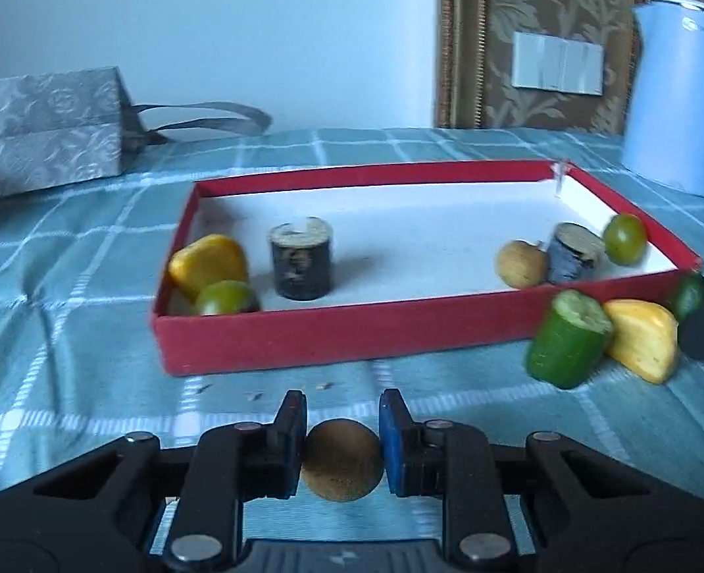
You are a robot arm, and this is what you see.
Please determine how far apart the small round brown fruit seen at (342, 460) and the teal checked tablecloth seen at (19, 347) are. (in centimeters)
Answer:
21.7 centimeters.
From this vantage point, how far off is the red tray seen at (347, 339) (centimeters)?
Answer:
22.3 centimeters.
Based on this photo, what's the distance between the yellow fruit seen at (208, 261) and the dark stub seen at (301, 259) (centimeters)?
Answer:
4.9 centimeters.
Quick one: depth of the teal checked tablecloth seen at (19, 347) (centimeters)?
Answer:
23.1 centimeters.
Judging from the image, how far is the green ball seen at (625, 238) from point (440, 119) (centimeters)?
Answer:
46.6 centimeters.
